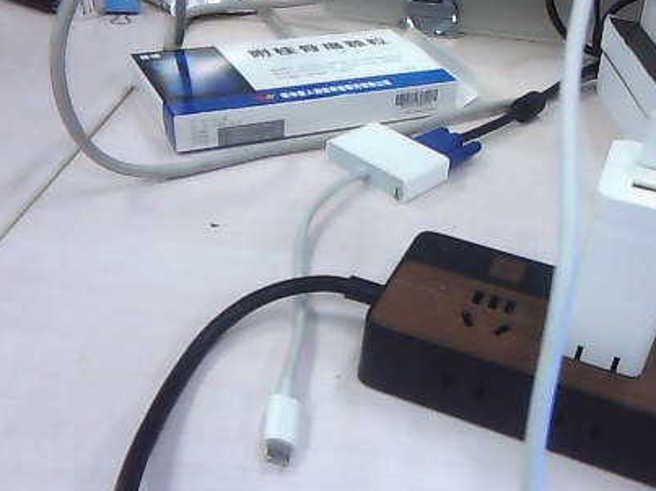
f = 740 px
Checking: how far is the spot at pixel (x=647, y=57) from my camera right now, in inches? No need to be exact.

The depth is 18 in.

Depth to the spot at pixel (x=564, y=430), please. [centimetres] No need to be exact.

The depth is 25 cm.

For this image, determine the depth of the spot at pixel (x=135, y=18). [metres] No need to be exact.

Around 0.60 m.

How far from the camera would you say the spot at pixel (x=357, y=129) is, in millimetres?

Close to 436 mm.

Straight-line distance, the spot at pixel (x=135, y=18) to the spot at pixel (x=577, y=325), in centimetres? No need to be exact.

Estimated: 47 cm.

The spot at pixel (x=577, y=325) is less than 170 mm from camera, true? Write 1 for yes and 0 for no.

0

